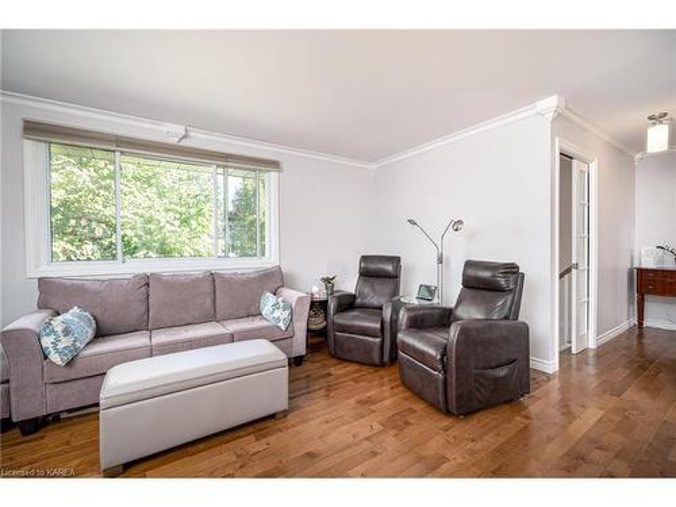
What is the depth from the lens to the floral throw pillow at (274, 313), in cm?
273.7
